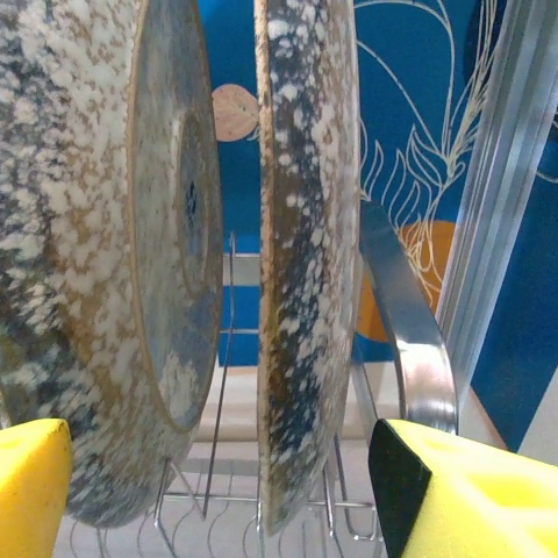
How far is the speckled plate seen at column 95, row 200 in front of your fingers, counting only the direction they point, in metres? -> 0.027 m
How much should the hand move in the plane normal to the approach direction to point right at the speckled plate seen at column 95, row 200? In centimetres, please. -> left 2.8 cm, up 4.3 cm
